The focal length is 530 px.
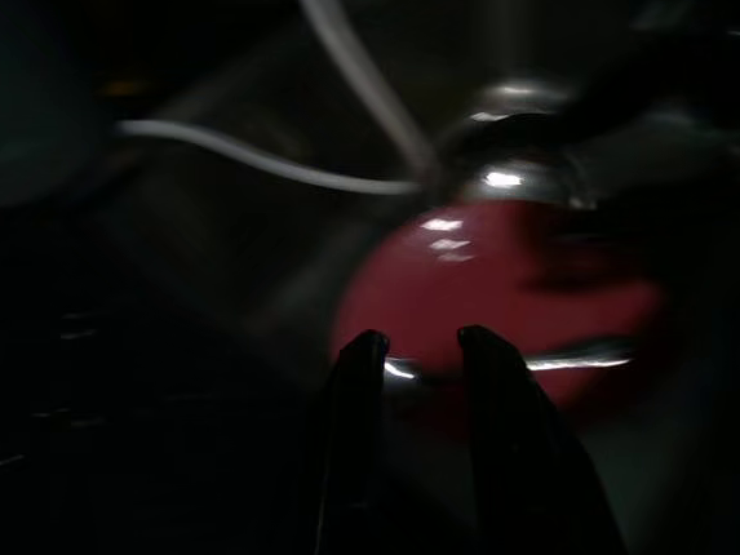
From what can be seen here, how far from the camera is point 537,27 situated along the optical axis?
0.559 meters

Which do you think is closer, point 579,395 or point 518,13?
point 579,395

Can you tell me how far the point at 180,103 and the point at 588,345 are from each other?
0.347 metres

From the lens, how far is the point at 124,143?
37.5cm

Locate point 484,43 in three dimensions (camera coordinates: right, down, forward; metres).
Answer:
(0.128, -0.261, 0.582)

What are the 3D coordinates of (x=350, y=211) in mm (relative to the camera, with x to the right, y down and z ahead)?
(-19, -64, 506)

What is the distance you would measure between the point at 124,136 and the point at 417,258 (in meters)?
0.226

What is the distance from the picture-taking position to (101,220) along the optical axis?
0.357m

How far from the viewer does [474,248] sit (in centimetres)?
38.7

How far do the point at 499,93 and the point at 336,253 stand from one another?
11.54 inches

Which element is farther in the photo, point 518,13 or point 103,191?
point 518,13

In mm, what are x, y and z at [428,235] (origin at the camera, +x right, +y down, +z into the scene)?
(44, -32, 397)

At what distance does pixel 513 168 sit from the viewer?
48.1 cm

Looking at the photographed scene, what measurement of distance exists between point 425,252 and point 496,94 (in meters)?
0.320

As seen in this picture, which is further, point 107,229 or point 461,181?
point 461,181

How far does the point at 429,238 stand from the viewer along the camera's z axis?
1.301ft

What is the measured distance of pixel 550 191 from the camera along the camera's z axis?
18.23 inches

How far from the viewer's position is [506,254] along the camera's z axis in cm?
37.9

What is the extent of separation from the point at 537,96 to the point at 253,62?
13.47 inches

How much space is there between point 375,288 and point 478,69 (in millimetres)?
354

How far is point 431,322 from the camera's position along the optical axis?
1.164 feet
